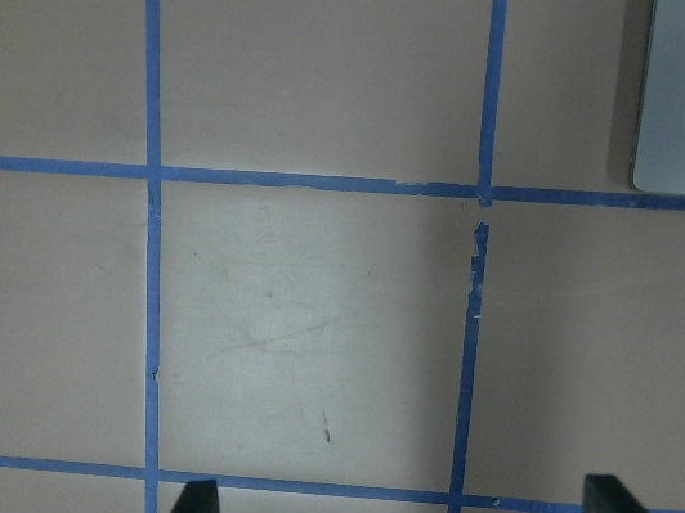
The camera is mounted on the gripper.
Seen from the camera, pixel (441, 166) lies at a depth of 428 mm.
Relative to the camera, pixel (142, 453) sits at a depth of 476 mm.
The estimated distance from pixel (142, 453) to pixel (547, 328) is 332 mm.
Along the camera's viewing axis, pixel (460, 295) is 440 mm out.
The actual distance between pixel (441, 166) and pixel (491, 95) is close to 59 mm.
